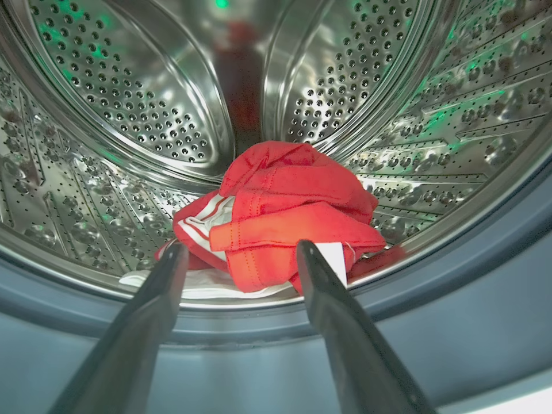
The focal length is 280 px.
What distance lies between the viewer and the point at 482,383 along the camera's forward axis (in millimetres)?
129

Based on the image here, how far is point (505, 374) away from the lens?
0.125 m

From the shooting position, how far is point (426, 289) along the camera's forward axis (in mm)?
167

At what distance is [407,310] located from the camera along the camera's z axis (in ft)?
0.546

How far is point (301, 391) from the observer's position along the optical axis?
157 mm

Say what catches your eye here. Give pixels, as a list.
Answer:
- perforated steel drum (141,85)

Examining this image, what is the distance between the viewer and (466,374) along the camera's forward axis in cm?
13.4

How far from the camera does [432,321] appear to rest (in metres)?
0.155
